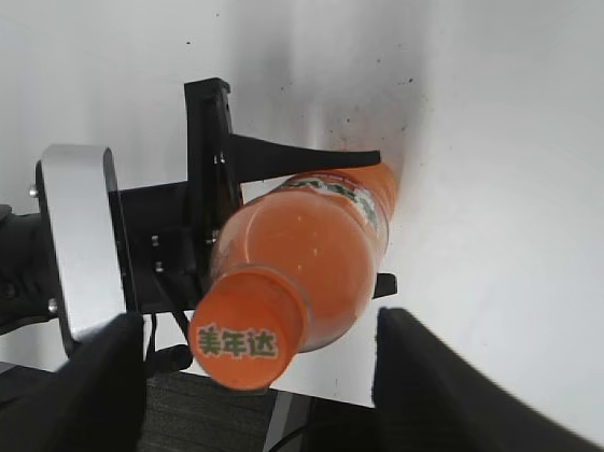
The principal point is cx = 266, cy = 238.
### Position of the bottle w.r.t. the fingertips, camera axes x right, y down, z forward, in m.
0.011, -0.019, 0.044

